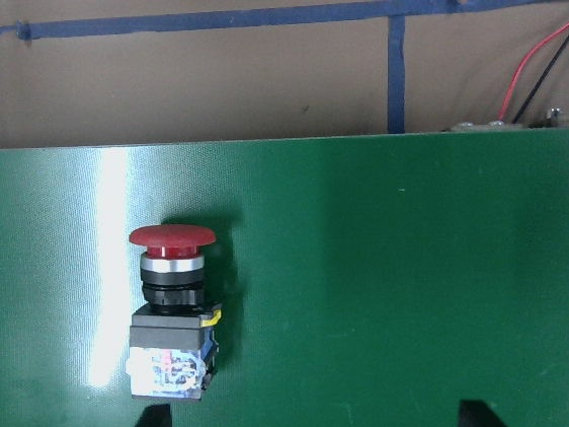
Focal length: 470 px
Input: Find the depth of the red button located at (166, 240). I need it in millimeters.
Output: approximately 212 millimeters
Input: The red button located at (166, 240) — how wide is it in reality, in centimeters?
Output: approximately 1.6 centimeters
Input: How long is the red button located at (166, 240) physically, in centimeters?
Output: approximately 3.8 centimeters
